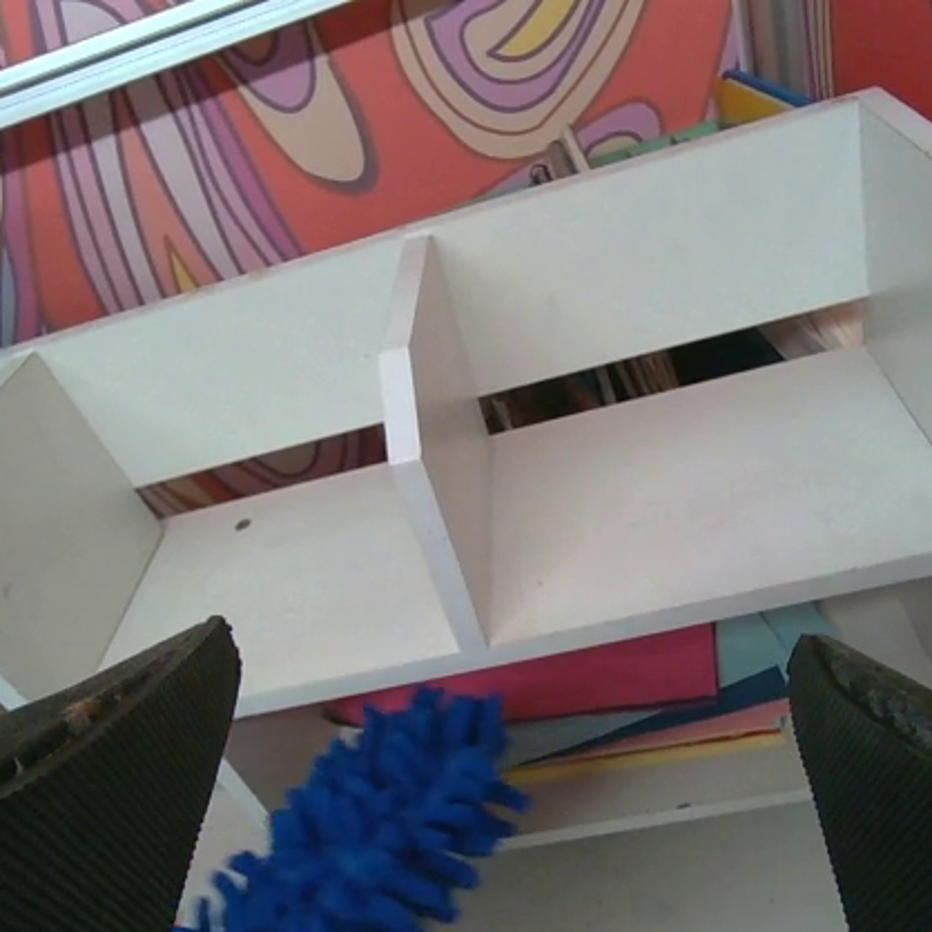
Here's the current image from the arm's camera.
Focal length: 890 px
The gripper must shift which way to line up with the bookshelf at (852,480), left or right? right
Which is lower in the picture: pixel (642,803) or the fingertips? pixel (642,803)
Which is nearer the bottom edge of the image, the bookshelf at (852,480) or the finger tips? the finger tips
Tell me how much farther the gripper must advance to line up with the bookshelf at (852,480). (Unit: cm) approx. 16.0 cm
